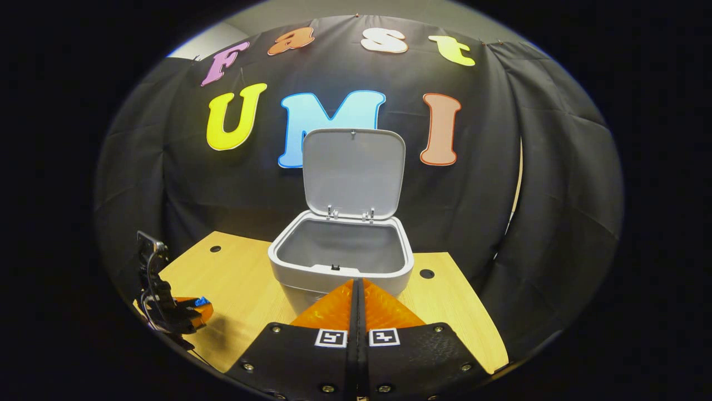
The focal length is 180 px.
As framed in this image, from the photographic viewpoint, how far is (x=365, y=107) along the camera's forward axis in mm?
469

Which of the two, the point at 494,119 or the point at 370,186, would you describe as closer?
the point at 370,186

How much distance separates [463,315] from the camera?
0.321m

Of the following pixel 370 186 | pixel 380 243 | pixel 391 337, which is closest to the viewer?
pixel 391 337

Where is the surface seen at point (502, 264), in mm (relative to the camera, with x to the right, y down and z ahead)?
(577, 264, 489)

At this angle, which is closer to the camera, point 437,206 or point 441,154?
point 441,154

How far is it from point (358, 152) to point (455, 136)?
0.432 m

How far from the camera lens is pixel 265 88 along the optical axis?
0.436 metres

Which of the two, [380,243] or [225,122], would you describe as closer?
[380,243]

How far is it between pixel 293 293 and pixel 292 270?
65 millimetres

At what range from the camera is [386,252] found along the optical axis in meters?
0.386

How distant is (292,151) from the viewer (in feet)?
1.695

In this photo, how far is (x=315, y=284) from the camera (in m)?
0.201

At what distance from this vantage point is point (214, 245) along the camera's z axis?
57.0 cm

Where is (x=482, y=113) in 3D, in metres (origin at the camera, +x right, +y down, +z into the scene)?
(0.481, -0.399, 0.463)

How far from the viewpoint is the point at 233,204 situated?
59.3cm

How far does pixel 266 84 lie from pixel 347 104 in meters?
0.333

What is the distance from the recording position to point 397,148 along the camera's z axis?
29.4 cm

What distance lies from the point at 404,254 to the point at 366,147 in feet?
0.691

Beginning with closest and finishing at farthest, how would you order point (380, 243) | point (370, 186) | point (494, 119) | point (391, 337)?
point (391, 337) → point (370, 186) → point (380, 243) → point (494, 119)

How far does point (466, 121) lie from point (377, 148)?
0.469 meters

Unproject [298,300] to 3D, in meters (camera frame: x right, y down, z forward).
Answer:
(-0.091, 0.168, 0.231)

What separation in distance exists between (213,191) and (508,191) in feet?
3.870
